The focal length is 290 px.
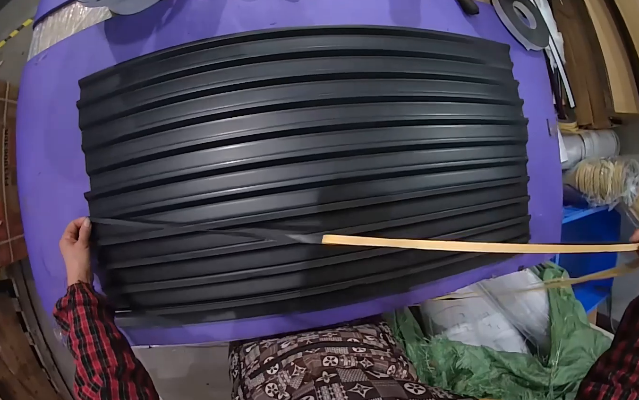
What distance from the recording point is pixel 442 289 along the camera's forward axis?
0.490m

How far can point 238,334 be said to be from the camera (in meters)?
0.442

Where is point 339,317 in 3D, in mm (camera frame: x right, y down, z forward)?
(33, 202, 472)

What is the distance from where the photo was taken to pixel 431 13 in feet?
1.410

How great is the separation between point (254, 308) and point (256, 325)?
0.154ft

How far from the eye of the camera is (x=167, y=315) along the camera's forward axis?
0.402 metres

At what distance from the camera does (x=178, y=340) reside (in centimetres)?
42.1

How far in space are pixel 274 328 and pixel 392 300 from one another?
0.692ft

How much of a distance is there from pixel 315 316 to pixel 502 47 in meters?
0.631

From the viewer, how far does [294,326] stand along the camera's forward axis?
0.458m

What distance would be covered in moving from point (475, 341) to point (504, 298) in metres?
0.219

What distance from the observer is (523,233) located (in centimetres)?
49.1

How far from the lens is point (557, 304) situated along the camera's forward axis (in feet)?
2.387

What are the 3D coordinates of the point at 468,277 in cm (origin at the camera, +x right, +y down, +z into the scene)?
(28.3, 14.4, 48.7)

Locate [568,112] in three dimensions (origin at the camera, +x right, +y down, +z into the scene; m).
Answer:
(1.297, -0.488, 1.054)

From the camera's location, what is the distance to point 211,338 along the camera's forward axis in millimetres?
430

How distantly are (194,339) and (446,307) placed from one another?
0.952 m
